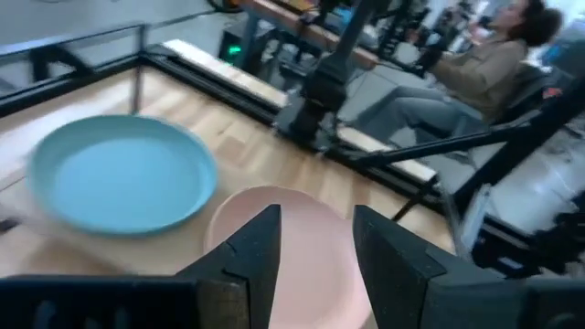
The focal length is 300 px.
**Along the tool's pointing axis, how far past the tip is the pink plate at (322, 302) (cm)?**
Looks like 16.0 centimeters.

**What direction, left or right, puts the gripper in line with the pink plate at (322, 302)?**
Right, that's it.

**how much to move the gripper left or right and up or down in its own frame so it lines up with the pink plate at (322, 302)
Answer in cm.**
It's 2.0 centimeters to the right and 19.8 centimeters down.

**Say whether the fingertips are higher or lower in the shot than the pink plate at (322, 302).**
The fingertips are higher in the shot.

